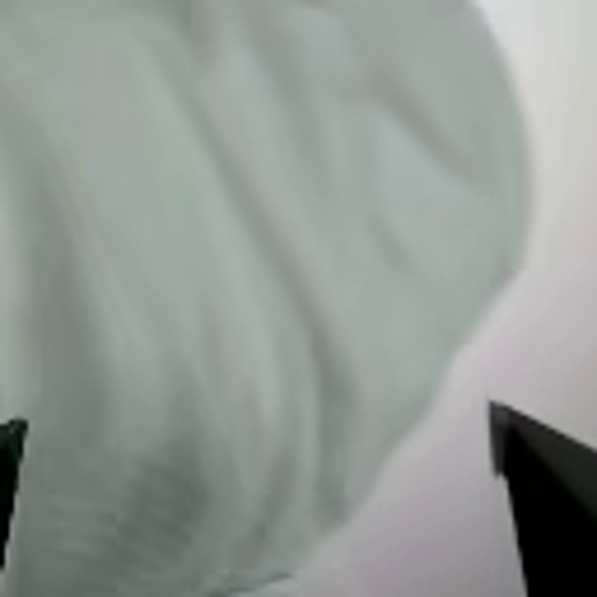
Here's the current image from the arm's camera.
which is nearer, the spot at pixel column 244, row 146 or the spot at pixel column 482, row 375
Return JSON. -> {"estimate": "spot at pixel column 244, row 146"}
which is nearer, the spot at pixel column 417, row 436 or the spot at pixel column 226, row 179
Return JSON. -> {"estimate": "spot at pixel column 226, row 179"}
What's the z-distance of the spot at pixel column 520, row 338 from the camera (inches)? Return JSON. -> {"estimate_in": 13.7}
I'd like the distance from the camera to the spot at pixel column 501, row 58. [inches] Return JSON. -> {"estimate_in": 12.9}
Taking 7.9 inches as the threshold, is the spot at pixel column 590, row 226 beyond it from the camera? Return JSON. -> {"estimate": true}
Now find how far the spot at pixel column 417, row 436 is from the spot at pixel column 226, row 179. [inches] Return JSON. -> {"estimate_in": 4.2}
